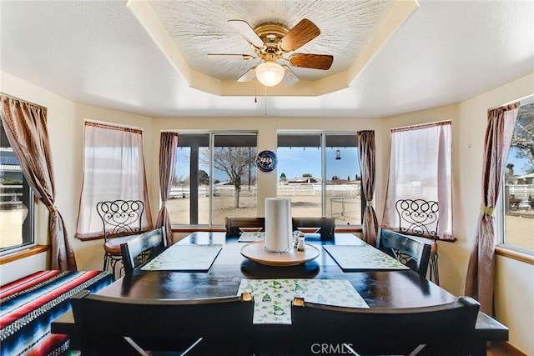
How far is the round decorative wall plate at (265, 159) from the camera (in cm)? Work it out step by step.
Edge pixels: (266, 150), (266, 172)
Physical size: about 32.2 cm
Size in the image = 172 - 150 = 22 px
Focal length: about 250 px
Depth = focal length * physical size / size in the image = 250 * 32.2 / 22 = 365.9 cm
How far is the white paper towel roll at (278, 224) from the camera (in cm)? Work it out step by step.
Edge pixels: (278, 197), (278, 252)
Physical size: about 34.5 cm
Size in the image = 252 - 197 = 55 px
Depth = focal length * physical size / size in the image = 250 * 34.5 / 55 = 156.8 cm
